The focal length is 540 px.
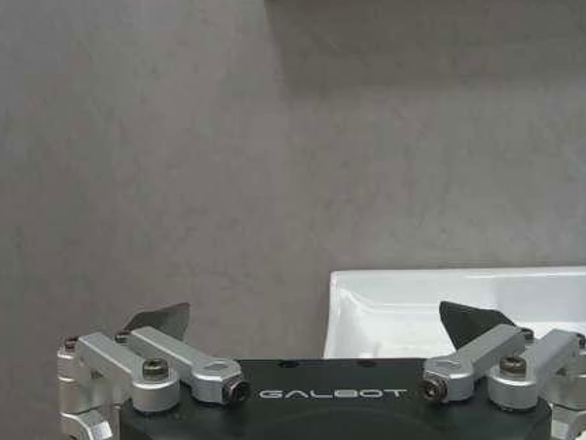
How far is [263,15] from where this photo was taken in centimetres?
67.4

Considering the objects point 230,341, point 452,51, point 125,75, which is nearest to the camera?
point 452,51

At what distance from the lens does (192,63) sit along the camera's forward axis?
2.295 feet

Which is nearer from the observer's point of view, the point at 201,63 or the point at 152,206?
the point at 201,63

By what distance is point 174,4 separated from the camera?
683mm

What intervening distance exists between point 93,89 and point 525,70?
22.44 inches

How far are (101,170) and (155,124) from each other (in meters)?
0.107

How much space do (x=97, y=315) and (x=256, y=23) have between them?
48.9 cm

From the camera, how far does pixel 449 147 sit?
2.262 feet

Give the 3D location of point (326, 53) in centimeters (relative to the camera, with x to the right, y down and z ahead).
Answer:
(4.4, -21.4, 67.7)

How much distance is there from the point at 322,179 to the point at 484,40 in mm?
268

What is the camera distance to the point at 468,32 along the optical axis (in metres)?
0.651

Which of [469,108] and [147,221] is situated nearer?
[469,108]

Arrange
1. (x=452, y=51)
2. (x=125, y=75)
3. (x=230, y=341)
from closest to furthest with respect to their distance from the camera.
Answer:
(x=452, y=51) → (x=125, y=75) → (x=230, y=341)

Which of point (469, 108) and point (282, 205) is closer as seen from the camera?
point (469, 108)

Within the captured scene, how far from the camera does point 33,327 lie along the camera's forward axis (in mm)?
832

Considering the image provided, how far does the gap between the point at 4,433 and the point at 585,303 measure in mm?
909

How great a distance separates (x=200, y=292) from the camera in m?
0.784

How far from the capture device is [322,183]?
721mm

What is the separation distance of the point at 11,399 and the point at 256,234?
502 millimetres

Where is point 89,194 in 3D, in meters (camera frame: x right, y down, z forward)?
(-0.294, -0.038, 0.764)

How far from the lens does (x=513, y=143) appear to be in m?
0.679

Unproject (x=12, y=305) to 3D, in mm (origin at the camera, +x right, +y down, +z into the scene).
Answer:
(-434, 132, 826)
